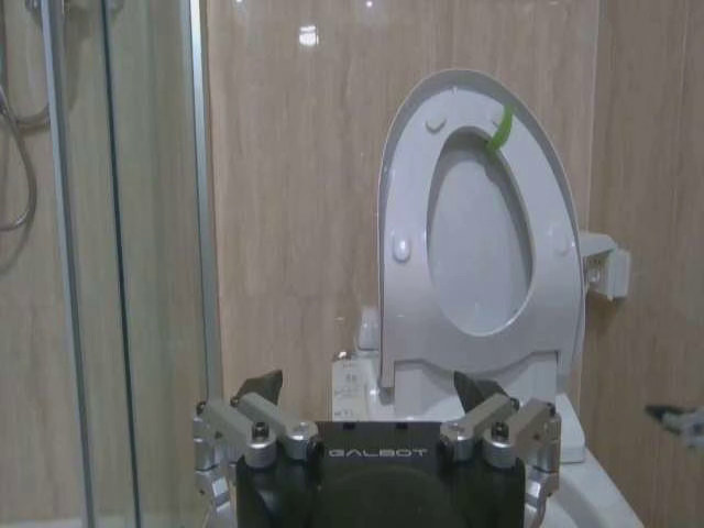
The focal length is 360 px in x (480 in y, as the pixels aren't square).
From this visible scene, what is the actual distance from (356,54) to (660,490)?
1104 mm

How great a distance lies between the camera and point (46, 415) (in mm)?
989

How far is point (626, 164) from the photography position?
94.1 centimetres

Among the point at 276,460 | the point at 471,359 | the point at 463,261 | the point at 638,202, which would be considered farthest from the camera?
the point at 638,202

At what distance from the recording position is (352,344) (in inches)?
40.04

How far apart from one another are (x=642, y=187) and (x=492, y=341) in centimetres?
58.5

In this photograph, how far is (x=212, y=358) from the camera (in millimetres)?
949

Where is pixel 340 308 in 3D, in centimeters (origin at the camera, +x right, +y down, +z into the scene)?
(-4.2, 8.3, 100.4)

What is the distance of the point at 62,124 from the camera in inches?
19.63

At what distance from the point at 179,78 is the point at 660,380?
50.65 inches

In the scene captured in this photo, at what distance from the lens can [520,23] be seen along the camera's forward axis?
3.190 feet

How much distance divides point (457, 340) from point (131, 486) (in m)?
0.690

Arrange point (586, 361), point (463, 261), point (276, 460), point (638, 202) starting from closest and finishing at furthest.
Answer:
point (276, 460), point (463, 261), point (638, 202), point (586, 361)

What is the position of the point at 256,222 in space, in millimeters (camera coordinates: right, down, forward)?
(-266, -94, 965)

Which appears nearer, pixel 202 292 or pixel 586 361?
pixel 202 292

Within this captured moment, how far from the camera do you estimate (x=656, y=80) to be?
2.822ft

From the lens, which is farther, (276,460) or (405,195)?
(405,195)

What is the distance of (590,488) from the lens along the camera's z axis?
1.986ft

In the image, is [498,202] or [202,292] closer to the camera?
[498,202]

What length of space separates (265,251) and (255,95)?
0.315 metres

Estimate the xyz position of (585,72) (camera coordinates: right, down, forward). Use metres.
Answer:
(0.644, -0.414, 0.989)

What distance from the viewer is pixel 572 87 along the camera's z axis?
38.85 inches

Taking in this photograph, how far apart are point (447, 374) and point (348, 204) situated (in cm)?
47.9
